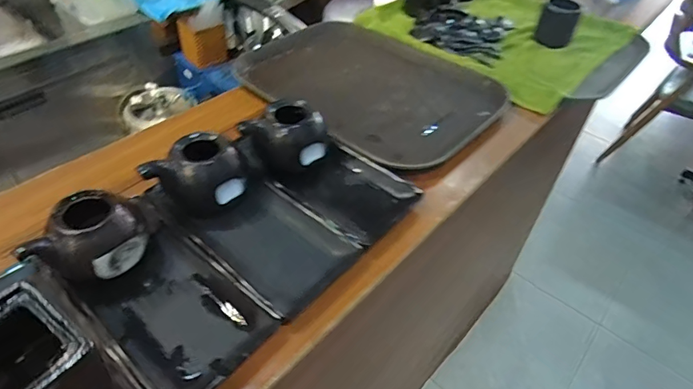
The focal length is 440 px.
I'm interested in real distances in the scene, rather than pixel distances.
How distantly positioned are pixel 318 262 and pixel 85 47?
165.0 centimetres

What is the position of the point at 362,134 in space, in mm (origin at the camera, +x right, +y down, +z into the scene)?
(19, -74, 543)

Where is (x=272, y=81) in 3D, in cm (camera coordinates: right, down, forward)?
(-10.3, -15.7, 60.5)

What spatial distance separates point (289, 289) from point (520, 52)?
1.790ft

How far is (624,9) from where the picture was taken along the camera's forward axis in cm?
102.8

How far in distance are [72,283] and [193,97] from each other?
134.8cm

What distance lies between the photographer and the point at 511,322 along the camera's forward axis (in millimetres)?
1711

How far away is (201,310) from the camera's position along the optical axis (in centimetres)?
35.4

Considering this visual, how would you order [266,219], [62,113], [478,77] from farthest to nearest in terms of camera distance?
[62,113]
[478,77]
[266,219]

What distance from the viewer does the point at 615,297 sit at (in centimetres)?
179.0

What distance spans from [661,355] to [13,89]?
2599 millimetres

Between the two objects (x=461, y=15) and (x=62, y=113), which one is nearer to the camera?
(x=461, y=15)

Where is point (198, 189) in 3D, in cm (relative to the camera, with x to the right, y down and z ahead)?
(-13.8, -0.5, 40.9)

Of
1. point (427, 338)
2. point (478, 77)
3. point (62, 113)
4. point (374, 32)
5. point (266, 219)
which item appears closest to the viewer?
point (266, 219)

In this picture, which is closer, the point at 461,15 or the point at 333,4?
the point at 461,15

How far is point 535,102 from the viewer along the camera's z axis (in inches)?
23.41

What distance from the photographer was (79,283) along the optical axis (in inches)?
13.84

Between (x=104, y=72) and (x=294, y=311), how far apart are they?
5.194 feet

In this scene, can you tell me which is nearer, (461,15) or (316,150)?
(316,150)

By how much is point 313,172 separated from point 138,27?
56.55 inches

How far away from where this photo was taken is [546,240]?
1.86 metres

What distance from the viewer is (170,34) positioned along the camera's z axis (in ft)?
5.23

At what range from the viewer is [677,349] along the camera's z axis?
1.67 m
